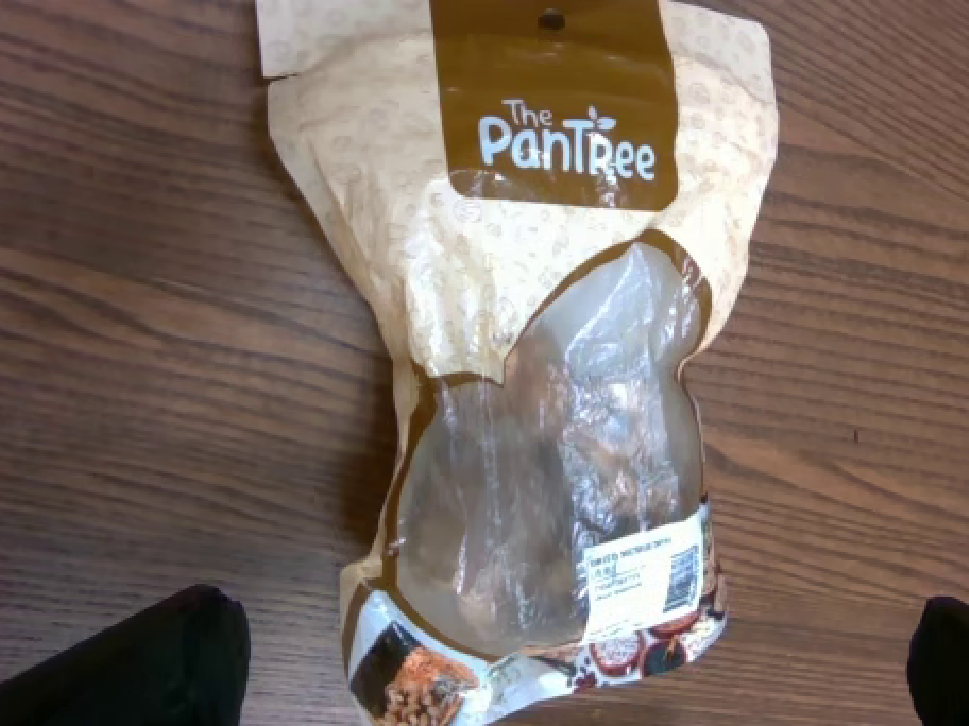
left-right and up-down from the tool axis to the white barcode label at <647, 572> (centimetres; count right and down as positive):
[2.4, 7.7]
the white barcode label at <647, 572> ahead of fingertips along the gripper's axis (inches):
3.9
